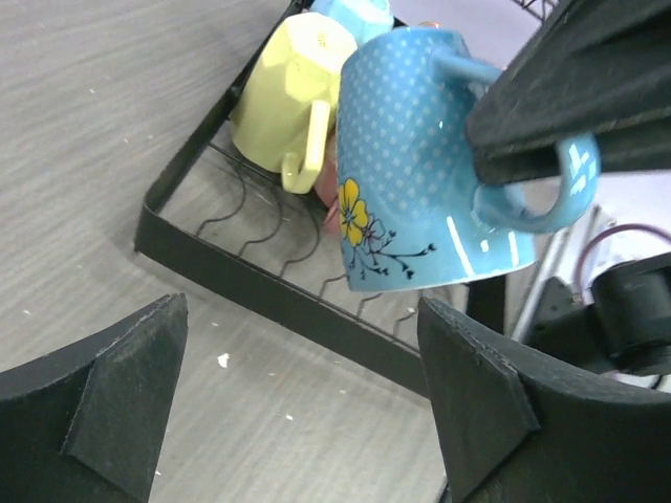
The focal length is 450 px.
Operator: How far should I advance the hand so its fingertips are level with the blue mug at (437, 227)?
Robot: Roughly 3.6 cm.
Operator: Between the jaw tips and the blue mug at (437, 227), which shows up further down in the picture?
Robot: The jaw tips.
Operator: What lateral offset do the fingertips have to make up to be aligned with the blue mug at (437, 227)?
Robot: Right 5.1 cm.
